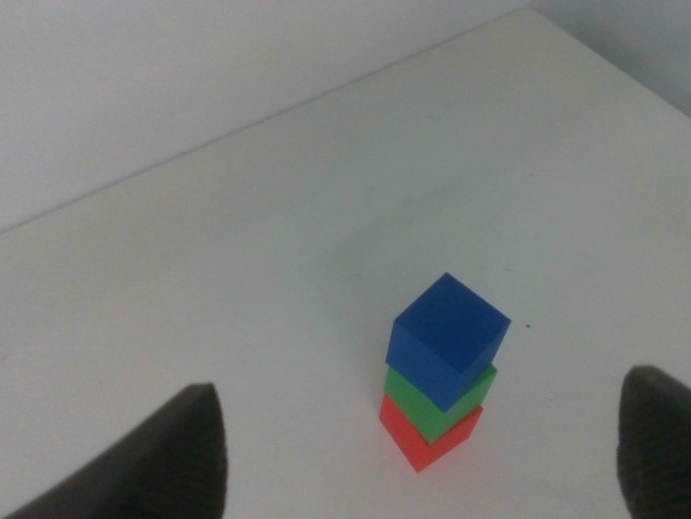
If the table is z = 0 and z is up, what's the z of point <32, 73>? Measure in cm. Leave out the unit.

14.7

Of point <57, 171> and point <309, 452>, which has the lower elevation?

point <309, 452>

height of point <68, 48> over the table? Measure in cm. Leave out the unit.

15.8

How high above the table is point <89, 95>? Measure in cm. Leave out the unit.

11.6

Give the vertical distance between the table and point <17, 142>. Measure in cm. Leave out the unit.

9.6

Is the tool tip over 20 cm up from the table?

Yes.

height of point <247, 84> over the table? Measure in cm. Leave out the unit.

7.7

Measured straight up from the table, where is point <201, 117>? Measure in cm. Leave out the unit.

6.0

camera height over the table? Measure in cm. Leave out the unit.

45.9

